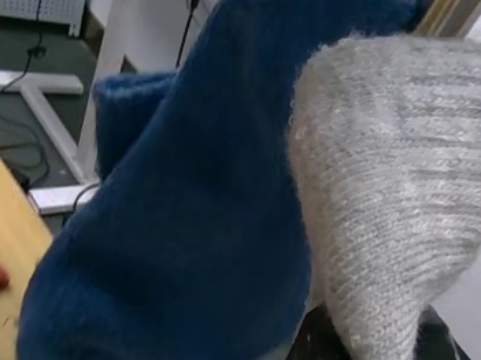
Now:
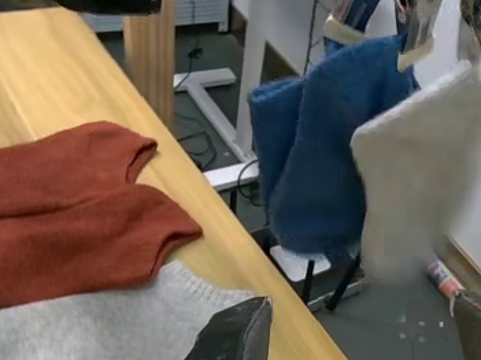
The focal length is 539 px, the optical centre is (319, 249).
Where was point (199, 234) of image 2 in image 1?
[1, 286]
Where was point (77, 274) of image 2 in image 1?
out of view
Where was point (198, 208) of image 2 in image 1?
[4, 241]
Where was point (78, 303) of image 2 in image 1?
out of view
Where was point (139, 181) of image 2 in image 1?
out of view
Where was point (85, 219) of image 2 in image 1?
out of view
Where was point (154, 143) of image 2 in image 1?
out of view
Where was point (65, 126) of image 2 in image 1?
out of view
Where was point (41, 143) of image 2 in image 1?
out of view
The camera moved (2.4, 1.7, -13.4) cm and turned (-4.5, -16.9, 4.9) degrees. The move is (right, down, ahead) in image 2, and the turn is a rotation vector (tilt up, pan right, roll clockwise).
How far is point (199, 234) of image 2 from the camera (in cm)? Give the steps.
In image 1: (1, 286)
Lens distortion: too large to triangulate
Estimated depth ≈ 42.1 cm
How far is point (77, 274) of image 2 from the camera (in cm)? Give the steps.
In image 1: out of view, so can't triangulate
Estimated depth ≈ 37.1 cm
